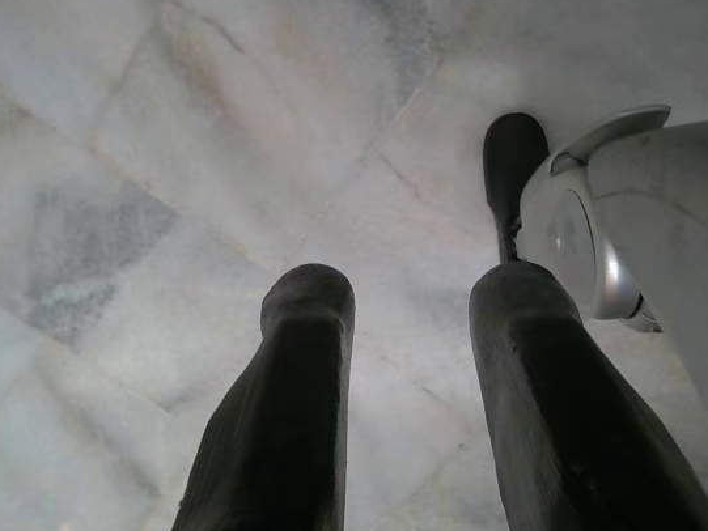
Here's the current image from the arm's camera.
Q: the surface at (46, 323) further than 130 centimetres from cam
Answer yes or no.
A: no
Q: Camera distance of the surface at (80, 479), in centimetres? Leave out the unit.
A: 71.5
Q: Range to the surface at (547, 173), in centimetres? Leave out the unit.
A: 26.4
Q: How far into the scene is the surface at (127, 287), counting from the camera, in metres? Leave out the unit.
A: 0.637
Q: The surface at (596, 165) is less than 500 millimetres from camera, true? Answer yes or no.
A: yes
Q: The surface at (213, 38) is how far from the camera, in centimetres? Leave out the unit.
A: 55.4
